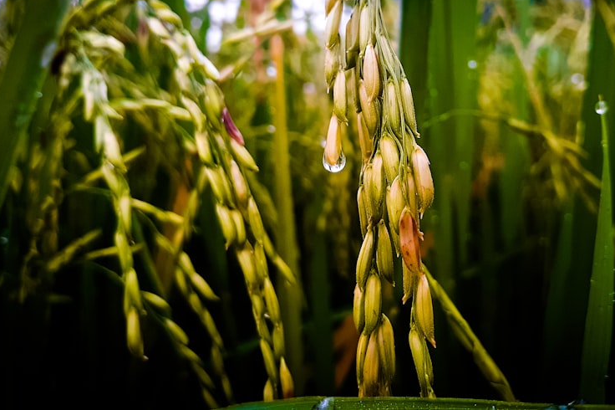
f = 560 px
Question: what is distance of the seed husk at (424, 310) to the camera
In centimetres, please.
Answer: I'd estimate 6.5 centimetres.

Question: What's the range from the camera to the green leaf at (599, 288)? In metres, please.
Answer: About 0.083 metres from the camera.

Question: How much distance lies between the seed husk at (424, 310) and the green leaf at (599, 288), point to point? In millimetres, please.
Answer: About 34 millimetres.

